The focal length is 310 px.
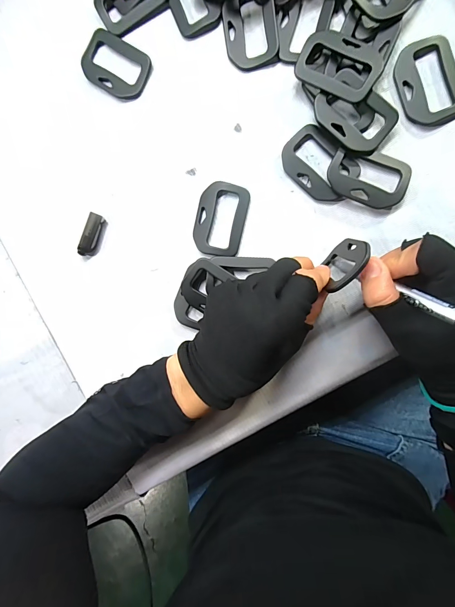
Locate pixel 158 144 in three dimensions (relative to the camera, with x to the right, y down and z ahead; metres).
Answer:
(-0.061, -0.140, 0.276)

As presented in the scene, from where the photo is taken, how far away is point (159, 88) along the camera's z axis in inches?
10.70

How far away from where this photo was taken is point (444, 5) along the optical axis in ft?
0.767

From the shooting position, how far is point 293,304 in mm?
187

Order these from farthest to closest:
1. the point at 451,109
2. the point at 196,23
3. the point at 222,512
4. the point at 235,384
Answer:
the point at 222,512 > the point at 196,23 > the point at 451,109 > the point at 235,384

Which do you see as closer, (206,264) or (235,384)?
(235,384)

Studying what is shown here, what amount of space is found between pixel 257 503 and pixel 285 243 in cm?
25.9

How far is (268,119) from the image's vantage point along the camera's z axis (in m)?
0.261

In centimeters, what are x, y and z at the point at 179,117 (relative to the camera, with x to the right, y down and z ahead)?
(-4.2, -16.2, 27.1)

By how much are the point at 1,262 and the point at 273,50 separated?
0.999ft

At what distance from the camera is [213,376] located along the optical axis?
8.48 inches

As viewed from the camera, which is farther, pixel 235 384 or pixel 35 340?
pixel 35 340

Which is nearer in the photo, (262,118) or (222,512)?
(262,118)

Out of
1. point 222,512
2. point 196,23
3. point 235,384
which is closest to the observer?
point 235,384

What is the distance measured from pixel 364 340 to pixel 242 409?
4.79 inches

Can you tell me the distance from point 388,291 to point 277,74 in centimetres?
19.8

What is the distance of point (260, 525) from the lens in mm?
245

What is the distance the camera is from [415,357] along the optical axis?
0.714ft

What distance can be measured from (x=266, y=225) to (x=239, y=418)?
0.172 m

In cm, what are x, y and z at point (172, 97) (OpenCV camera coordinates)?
(-4.8, -17.9, 27.1)

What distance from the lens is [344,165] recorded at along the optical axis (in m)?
0.250

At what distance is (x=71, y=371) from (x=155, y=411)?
123 millimetres

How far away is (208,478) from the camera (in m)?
0.402
